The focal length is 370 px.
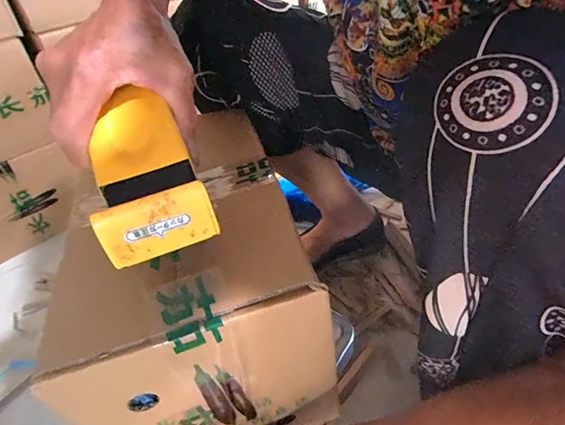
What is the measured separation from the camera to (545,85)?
0.435 feet

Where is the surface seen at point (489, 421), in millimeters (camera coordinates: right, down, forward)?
(119, 120, 216)

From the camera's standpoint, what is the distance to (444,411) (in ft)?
0.775

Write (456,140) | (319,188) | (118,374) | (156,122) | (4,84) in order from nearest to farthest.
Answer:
(456,140), (118,374), (156,122), (319,188), (4,84)

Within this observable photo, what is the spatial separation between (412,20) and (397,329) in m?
0.430

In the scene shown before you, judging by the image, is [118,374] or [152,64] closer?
[118,374]

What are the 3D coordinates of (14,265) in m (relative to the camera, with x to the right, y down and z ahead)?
(-0.510, 0.100, 0.713)

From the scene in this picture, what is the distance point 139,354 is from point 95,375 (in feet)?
0.085

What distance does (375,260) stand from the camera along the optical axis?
0.635m

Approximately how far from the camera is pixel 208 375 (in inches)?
9.67

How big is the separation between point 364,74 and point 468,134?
175 mm

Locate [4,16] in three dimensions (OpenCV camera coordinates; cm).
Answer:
(-43.1, -30.3, 57.9)

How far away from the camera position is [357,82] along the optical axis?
31.7cm

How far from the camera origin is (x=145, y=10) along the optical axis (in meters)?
0.251

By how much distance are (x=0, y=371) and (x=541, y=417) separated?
64.9 centimetres

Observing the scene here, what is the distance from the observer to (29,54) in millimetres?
638

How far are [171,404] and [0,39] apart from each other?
2.143 ft

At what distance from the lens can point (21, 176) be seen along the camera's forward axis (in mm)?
686

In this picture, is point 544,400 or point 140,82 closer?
point 544,400

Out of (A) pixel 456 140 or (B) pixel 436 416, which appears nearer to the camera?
(A) pixel 456 140

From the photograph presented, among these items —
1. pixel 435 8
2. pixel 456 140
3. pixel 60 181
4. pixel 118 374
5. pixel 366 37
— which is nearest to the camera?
pixel 456 140

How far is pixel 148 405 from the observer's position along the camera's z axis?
0.805 ft

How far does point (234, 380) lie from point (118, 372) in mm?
76
